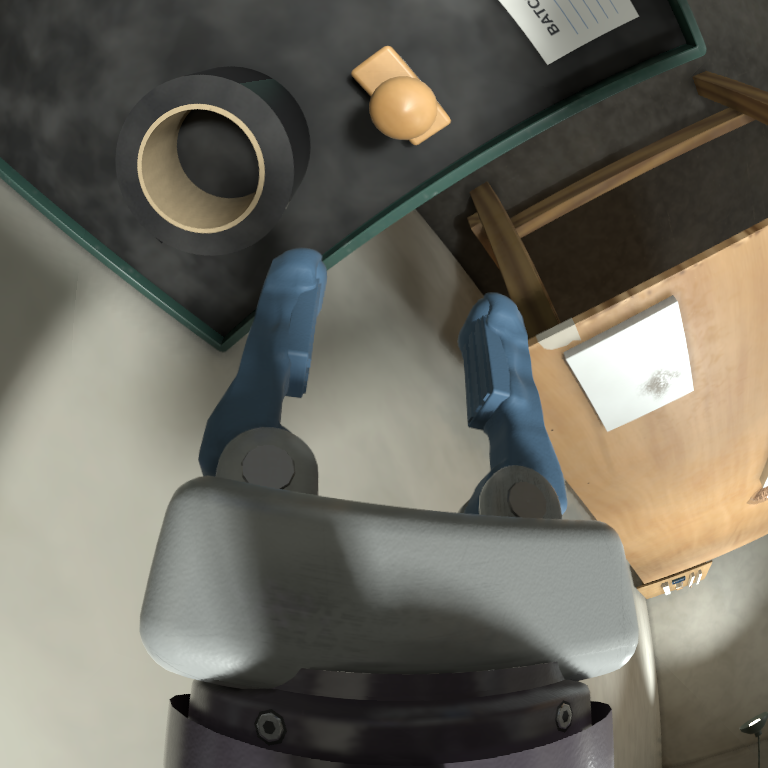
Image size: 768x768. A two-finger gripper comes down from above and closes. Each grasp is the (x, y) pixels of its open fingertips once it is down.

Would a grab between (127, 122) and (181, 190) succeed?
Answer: No

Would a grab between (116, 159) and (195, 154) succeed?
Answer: Yes

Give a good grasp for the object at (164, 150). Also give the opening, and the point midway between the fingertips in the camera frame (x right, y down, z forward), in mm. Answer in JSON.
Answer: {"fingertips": [[155, 79], [194, 128]], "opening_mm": 44, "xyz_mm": [-126, -170, 175]}

